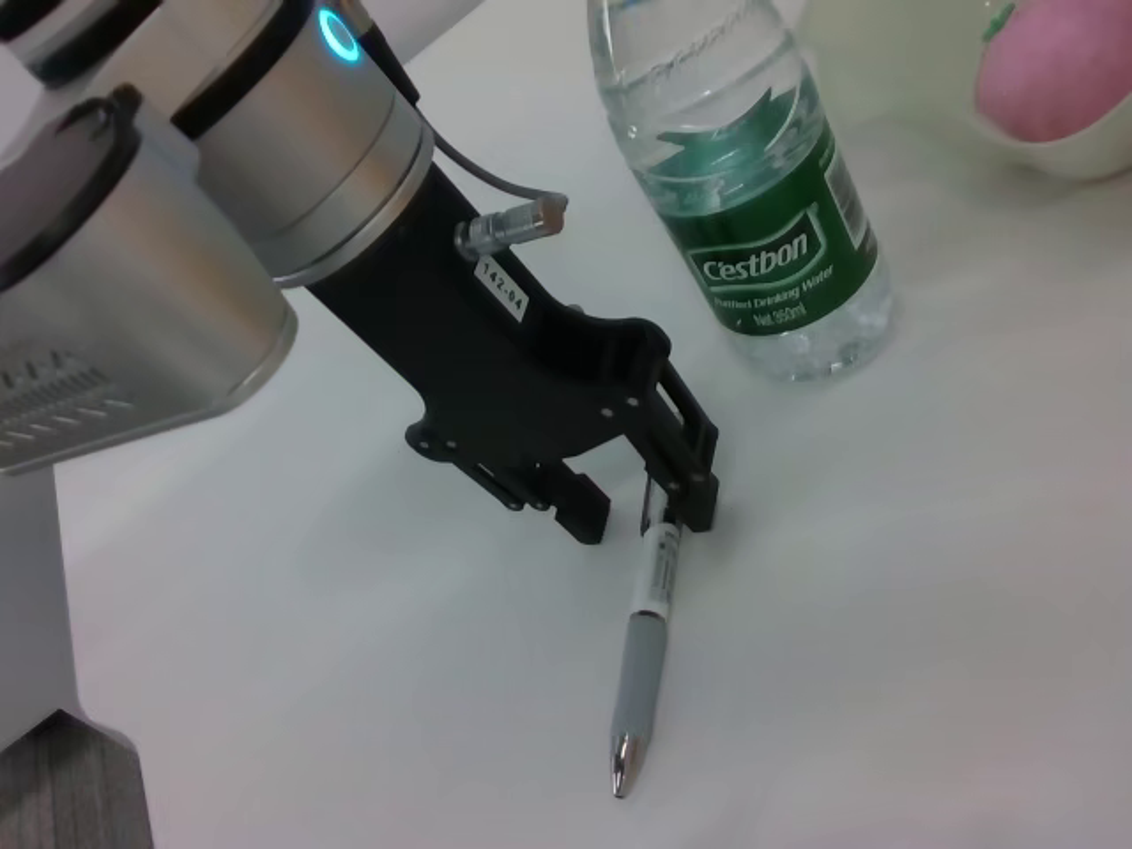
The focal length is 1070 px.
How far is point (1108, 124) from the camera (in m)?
0.315
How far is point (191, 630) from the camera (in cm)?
46.2
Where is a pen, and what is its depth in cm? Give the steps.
Pixel: (641, 660)
Endpoints: (625, 636), (667, 642)
Span in pixels = √((667 - 625)² + (642 - 636)²) = 42 px
Actual span ≈ 1.3 cm
Distance from the camera = focal length × actual span / span in pixels = 1070 × 1.3 / 42 = 33.1 cm
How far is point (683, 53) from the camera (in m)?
0.297
